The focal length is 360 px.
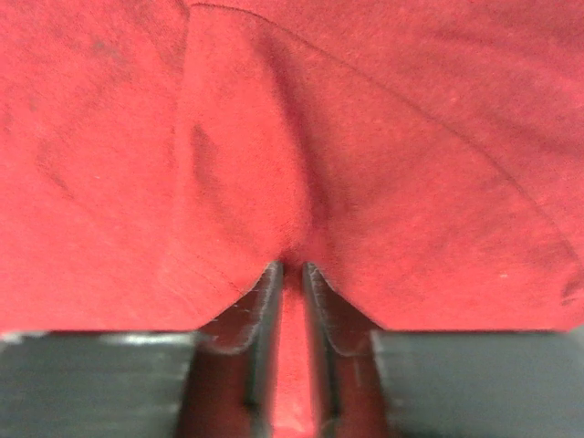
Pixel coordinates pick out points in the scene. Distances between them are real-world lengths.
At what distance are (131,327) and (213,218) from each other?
0.262ft

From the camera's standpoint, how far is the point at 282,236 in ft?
0.543

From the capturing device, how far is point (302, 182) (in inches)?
6.07

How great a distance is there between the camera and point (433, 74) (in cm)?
13.9

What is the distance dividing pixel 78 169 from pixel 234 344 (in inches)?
4.90

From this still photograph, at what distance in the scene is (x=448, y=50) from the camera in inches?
5.36

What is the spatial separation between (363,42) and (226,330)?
0.114 meters

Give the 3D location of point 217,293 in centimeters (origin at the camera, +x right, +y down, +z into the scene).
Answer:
(-3.9, 3.6, 18.1)

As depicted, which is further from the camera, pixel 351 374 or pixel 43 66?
pixel 43 66

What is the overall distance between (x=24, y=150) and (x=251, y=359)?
0.460ft

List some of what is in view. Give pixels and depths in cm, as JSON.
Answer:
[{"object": "cloth", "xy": [410, 137], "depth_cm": 14.8}]

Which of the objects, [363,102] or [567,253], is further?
[567,253]

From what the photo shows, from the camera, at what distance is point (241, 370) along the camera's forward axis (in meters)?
0.061

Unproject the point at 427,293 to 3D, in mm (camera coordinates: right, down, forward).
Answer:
(68, 36, 183)

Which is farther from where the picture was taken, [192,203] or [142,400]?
[192,203]

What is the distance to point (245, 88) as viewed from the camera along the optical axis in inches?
5.44

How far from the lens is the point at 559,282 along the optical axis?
18.4 cm

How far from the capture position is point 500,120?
0.485 ft
